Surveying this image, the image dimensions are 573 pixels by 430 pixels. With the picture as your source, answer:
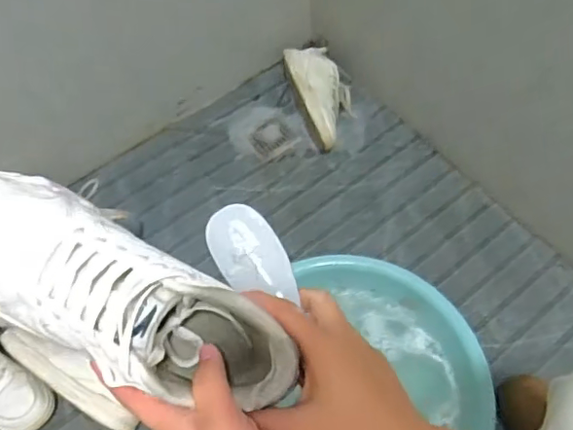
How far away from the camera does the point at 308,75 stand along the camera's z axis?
1.05m

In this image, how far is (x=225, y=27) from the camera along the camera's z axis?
1.04m

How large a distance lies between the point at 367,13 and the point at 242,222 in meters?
0.74

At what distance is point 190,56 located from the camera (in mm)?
1038

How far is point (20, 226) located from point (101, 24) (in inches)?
27.11

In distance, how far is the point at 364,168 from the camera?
1040 mm

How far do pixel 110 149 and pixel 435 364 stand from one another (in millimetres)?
698

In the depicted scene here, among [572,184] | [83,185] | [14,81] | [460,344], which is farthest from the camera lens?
[83,185]

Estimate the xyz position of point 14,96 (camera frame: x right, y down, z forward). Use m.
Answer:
(-0.458, -0.199, 0.925)

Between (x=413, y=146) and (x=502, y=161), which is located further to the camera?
(x=413, y=146)

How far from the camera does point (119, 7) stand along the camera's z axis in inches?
36.43

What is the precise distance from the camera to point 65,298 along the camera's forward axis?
0.33 meters

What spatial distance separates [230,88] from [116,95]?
22.9 cm

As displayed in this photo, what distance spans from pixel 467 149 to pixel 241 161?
1.391ft

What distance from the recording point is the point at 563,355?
85.9cm

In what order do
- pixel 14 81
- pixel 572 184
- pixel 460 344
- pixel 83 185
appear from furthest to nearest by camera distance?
pixel 83 185
pixel 14 81
pixel 572 184
pixel 460 344

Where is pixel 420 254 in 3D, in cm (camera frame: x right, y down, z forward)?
(23.8, 7.0, 96.7)

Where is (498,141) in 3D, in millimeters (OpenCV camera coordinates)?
(363, -126, 929)

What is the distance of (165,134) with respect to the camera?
3.591 feet

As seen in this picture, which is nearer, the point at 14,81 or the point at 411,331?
the point at 411,331

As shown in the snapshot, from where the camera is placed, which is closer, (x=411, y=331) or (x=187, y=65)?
(x=411, y=331)

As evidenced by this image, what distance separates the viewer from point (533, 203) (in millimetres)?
923

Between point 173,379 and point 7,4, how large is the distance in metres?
0.75
